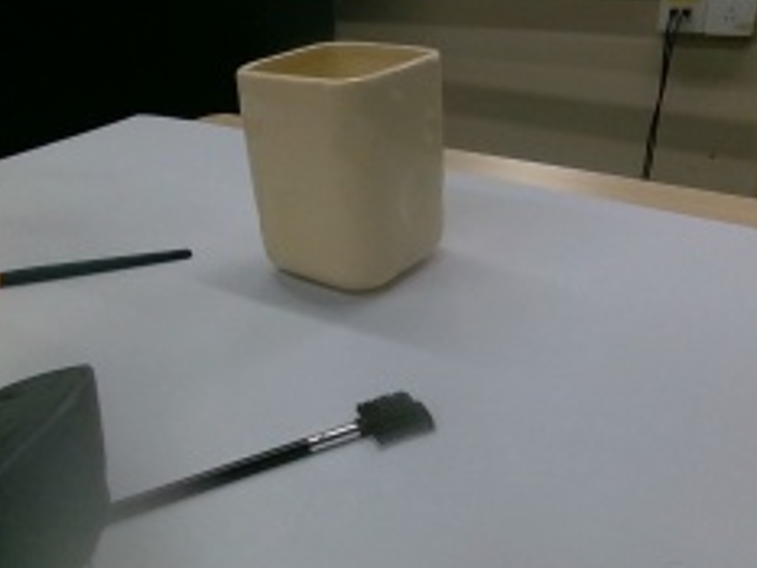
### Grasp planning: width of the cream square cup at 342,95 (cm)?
9.9cm

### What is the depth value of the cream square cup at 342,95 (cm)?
31.1cm

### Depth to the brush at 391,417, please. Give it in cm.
28.2cm

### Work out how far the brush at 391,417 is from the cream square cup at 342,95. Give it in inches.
5.6in

